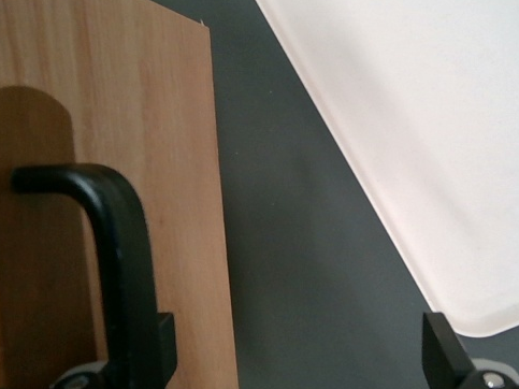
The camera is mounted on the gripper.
1. how far to strafe and how far to raise or lower to aim at the handle at (118, 242)
Measure in centimetres. Reply in plain English.
It needs 3.9 cm to the left and 4.4 cm up.
